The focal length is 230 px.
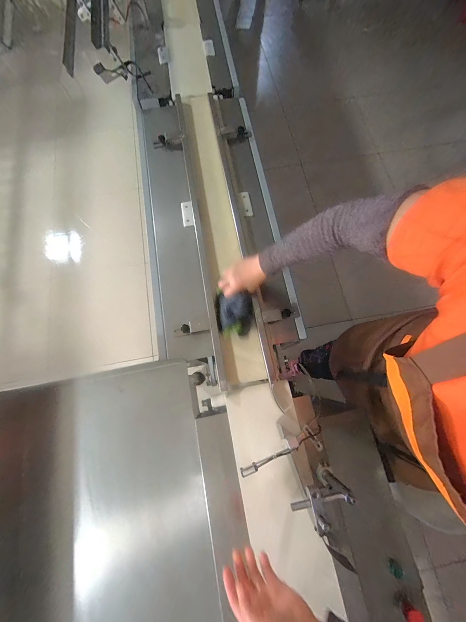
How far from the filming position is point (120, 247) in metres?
1.483

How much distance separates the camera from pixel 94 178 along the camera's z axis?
201.8cm

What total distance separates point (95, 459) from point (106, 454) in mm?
28

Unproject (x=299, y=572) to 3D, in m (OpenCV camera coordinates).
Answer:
(0.132, 0.516, 0.454)

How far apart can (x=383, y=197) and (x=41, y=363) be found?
5.610 ft

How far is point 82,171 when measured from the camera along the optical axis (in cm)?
196.4

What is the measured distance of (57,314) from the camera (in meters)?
1.384

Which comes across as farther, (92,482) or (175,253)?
(175,253)

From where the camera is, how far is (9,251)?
5.491 feet

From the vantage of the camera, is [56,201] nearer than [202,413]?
No

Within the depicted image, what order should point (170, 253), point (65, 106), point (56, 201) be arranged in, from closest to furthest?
point (170, 253)
point (65, 106)
point (56, 201)

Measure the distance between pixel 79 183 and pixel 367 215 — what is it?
2.460 meters

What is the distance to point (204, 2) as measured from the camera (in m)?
1.197

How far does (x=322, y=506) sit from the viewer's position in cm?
42.2

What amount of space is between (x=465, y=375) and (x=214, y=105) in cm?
105.6

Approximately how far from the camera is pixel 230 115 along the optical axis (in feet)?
2.731

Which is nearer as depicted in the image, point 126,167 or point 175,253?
point 175,253

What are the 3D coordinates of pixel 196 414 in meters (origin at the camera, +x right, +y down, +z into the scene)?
(-0.089, 0.254, 0.566)

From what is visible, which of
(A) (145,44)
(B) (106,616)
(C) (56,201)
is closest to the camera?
(B) (106,616)

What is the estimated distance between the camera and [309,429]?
0.546 m

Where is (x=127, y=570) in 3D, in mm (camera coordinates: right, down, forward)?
(-230, 566, 502)

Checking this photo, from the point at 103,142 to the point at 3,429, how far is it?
2.197 metres

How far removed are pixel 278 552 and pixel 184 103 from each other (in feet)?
4.295
